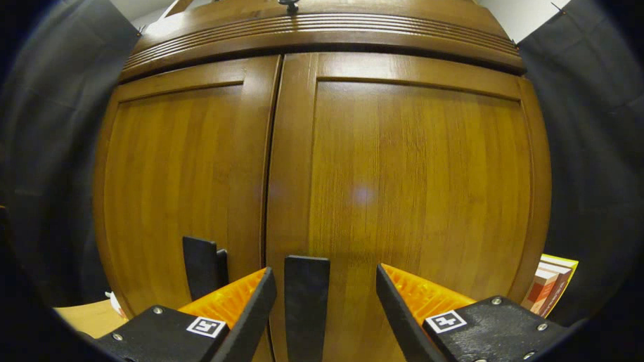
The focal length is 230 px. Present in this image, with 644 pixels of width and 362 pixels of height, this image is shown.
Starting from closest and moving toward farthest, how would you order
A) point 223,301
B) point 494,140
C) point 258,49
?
point 223,301 < point 494,140 < point 258,49

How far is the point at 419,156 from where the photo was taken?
0.559 feet

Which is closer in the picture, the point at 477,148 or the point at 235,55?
the point at 477,148

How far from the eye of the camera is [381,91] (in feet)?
0.578

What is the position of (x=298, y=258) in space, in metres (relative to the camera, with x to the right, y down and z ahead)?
(-0.017, 0.063, 0.152)

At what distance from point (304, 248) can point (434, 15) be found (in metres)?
0.324

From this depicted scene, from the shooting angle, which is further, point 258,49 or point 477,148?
point 258,49

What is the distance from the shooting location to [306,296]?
14.9 centimetres

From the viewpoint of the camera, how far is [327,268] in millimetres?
150

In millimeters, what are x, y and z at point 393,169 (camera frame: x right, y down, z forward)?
(57, -10, 173)

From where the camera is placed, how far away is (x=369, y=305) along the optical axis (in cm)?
16.7

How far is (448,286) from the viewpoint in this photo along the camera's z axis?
0.160m

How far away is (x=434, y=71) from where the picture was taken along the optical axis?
16.9 cm

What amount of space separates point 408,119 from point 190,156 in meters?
0.210

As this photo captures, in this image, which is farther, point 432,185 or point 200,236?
point 200,236

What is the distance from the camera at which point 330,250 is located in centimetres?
17.5

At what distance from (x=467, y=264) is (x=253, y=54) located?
31.9 centimetres

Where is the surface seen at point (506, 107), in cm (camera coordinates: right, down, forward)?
(19.2, -8.0, 16.0)

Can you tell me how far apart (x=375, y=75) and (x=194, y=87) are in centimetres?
19.1

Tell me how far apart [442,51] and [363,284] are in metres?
0.264

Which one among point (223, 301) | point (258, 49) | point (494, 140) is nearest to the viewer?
point (223, 301)

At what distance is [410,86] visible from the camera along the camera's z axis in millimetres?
173

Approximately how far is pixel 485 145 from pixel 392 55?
130 millimetres
